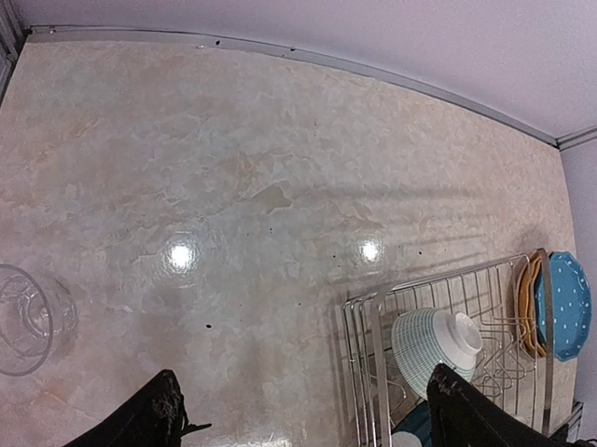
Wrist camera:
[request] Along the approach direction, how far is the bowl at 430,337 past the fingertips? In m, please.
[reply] Looks like 0.141 m.
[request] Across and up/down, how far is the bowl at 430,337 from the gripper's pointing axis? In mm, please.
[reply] Move 122 mm to the right and 130 mm down.
